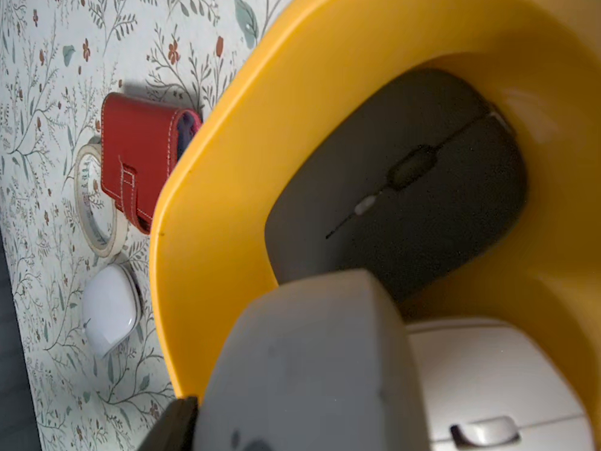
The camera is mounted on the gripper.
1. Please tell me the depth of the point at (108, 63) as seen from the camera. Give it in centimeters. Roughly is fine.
30cm.
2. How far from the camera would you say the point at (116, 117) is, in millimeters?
266mm.
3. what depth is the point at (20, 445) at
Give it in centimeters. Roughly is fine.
68cm.
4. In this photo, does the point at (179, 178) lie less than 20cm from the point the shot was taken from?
Yes.
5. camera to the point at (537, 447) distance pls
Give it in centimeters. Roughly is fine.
11cm.
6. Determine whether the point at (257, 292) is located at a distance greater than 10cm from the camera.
Yes.
